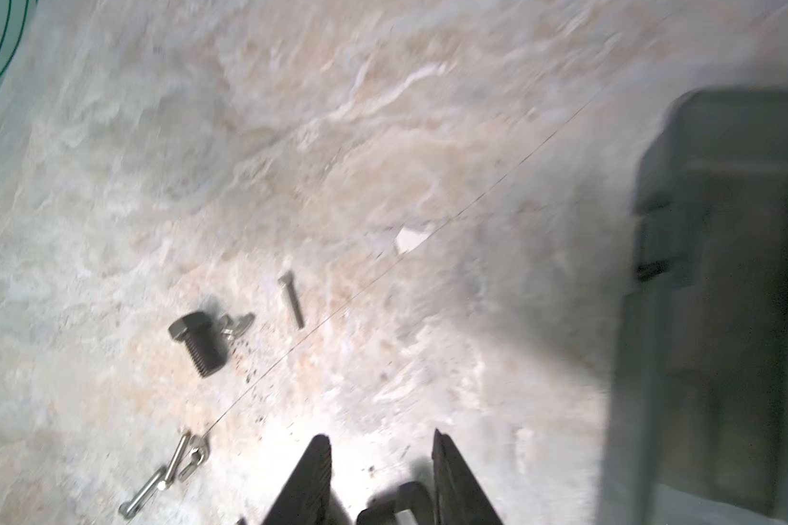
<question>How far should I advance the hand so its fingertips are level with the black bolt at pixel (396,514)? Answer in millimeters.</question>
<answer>34 mm from the fingertips.</answer>
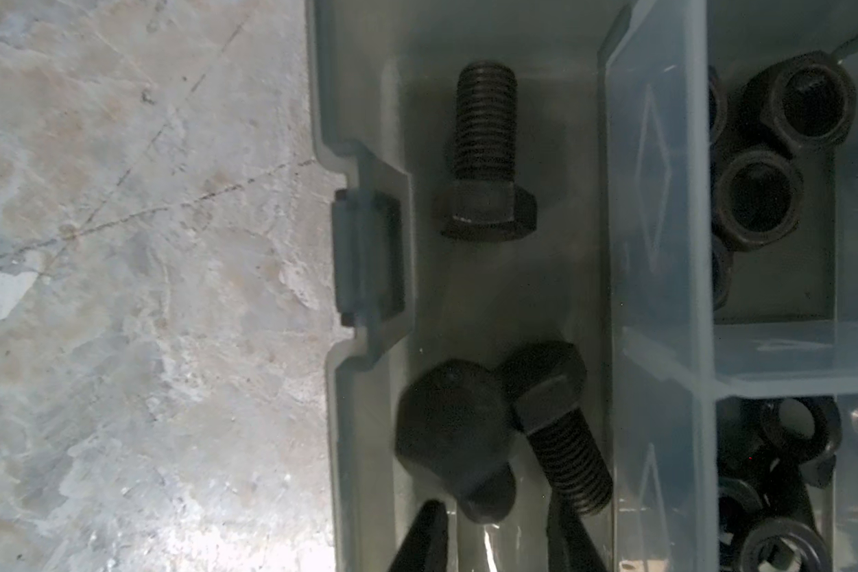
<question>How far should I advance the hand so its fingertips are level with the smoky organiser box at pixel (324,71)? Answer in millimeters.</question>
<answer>32 mm from the fingertips.</answer>
